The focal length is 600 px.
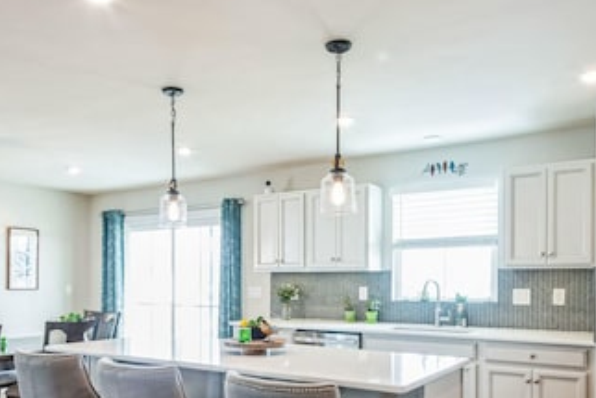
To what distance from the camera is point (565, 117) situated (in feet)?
14.7

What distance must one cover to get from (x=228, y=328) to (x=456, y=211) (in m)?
2.65

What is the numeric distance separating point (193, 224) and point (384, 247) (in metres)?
2.45

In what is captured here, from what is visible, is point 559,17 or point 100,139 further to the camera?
point 100,139

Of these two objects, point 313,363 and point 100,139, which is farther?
point 100,139

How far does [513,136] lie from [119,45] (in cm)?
326

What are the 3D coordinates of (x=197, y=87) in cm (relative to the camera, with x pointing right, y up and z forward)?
(-62, 66, 370)

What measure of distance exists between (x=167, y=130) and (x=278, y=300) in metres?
2.25

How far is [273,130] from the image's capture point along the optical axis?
186 inches

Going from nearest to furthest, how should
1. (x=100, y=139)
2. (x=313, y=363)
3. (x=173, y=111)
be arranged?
(x=313, y=363) → (x=173, y=111) → (x=100, y=139)

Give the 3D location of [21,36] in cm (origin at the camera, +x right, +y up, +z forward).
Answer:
(-133, 77, 290)

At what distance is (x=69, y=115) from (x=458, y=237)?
3246 mm

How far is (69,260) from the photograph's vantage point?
7404 millimetres

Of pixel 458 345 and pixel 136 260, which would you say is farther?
pixel 136 260

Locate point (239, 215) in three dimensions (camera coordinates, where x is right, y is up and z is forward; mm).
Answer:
(-638, -193, 6421)

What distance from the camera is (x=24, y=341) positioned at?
22.0ft

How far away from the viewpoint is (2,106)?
13.1ft

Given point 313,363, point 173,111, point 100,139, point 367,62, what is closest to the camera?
point 313,363

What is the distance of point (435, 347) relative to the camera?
4.45 metres

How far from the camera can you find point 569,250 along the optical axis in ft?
14.4

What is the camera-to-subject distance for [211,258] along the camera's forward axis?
674 centimetres

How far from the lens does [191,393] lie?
120 inches

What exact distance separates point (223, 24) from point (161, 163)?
10.6 ft
